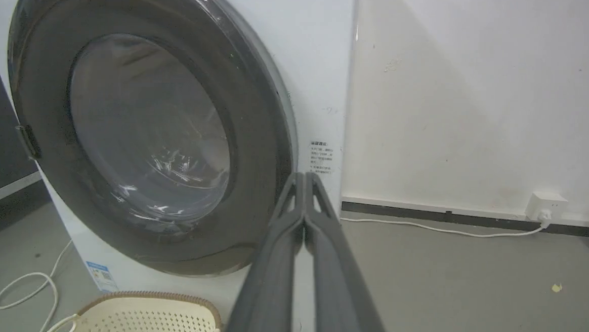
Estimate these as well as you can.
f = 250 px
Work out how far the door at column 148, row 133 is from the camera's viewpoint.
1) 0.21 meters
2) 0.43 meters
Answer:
2)
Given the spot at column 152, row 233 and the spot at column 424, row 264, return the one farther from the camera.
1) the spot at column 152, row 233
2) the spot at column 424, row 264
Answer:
2)
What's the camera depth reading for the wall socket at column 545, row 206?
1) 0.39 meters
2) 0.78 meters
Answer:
2)
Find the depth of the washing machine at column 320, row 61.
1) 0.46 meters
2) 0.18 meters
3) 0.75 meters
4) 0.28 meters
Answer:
4)
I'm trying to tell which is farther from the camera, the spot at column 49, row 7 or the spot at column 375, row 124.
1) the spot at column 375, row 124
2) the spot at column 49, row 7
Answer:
1)
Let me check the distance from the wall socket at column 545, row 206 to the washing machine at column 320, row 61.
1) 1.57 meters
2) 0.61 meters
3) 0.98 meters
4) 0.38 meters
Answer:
3)
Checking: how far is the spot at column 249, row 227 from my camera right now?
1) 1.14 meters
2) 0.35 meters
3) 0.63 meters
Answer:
2)
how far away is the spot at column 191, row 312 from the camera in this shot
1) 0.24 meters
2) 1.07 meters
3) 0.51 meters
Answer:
3)
